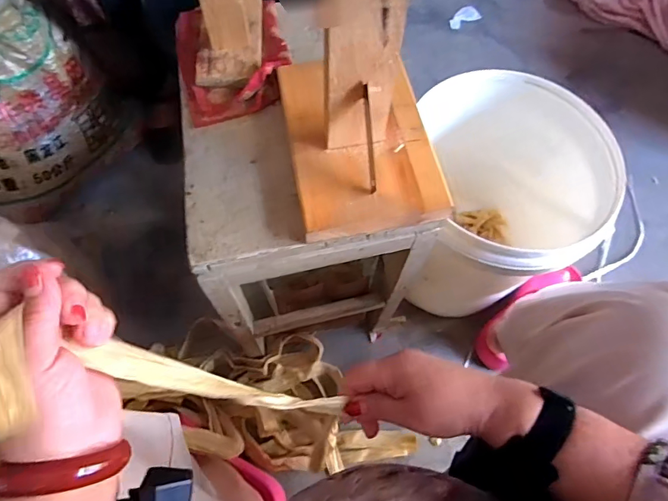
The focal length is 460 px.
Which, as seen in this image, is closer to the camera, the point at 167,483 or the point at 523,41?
the point at 167,483

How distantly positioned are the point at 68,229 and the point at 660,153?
4.000 feet

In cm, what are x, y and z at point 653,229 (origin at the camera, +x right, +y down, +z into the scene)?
(68.7, -4.7, 100.4)

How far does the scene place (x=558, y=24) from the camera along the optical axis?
4.078 feet

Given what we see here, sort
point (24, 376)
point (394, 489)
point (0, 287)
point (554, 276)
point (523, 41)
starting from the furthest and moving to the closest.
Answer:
1. point (523, 41)
2. point (554, 276)
3. point (394, 489)
4. point (0, 287)
5. point (24, 376)

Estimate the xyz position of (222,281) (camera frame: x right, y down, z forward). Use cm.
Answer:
(-11.3, 3.1, 46.8)

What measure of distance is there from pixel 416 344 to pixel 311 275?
0.26 m

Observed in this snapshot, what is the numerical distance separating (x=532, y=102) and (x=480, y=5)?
680mm

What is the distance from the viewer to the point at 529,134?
2.454 ft

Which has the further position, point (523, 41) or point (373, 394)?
point (523, 41)

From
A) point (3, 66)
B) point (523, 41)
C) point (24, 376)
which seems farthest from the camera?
point (523, 41)

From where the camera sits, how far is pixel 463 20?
48.00 inches

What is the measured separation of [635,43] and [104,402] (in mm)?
1424

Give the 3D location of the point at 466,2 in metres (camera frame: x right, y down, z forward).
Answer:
(0.368, -0.694, 1.250)

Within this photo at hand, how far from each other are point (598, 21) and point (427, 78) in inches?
19.42

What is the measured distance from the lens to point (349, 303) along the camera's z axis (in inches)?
27.26

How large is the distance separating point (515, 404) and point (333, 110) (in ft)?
0.92

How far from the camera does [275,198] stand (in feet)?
1.50

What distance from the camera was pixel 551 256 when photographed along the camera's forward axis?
578 millimetres

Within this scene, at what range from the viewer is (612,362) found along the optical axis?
422mm

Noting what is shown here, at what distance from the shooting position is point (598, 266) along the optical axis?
3.140 ft

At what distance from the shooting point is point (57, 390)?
0.814 ft

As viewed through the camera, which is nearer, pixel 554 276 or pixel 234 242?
pixel 234 242
